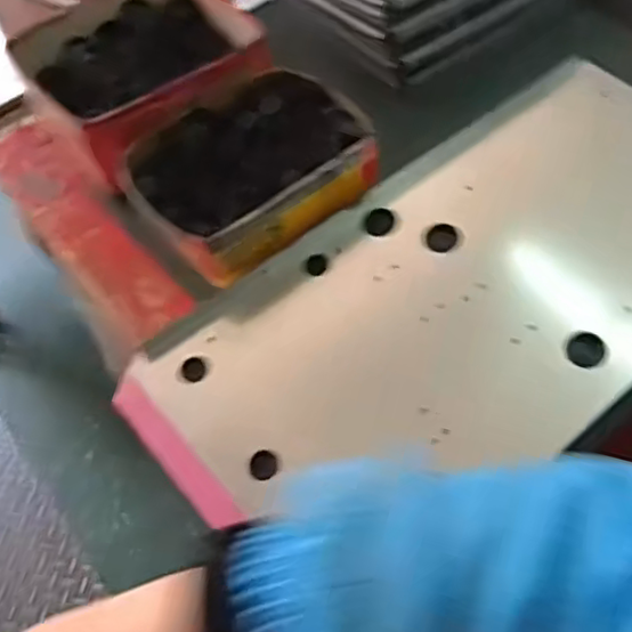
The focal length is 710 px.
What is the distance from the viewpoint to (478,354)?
69.4 centimetres

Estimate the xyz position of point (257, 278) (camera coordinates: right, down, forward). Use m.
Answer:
(-0.055, -0.037, 0.772)

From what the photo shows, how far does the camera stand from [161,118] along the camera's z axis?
0.83 meters

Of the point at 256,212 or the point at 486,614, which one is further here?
the point at 256,212

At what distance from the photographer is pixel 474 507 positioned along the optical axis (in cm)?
21.3

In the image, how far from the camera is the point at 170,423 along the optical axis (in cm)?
72.1

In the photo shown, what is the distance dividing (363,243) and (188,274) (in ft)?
0.62

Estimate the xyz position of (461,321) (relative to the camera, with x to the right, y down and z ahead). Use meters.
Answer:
(0.154, 0.007, 0.716)

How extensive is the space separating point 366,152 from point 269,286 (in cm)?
18.8

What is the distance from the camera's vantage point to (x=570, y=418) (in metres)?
0.63

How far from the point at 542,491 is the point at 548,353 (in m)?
0.49

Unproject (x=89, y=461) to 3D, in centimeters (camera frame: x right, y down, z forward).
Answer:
(-45.6, 31.1, 157.7)

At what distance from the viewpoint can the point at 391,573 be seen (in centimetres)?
20.1

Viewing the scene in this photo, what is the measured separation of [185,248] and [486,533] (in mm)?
608

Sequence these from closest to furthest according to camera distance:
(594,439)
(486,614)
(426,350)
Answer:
1. (486,614)
2. (594,439)
3. (426,350)

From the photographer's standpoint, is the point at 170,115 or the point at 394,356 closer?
the point at 394,356

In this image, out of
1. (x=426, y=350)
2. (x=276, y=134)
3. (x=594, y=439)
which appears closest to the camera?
(x=594, y=439)

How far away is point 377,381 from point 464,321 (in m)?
0.11

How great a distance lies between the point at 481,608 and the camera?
0.643 ft

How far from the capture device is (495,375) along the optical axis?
0.68 m

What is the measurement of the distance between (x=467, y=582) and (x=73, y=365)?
5.121ft

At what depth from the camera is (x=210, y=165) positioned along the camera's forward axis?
2.653ft

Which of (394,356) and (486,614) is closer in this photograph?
(486,614)
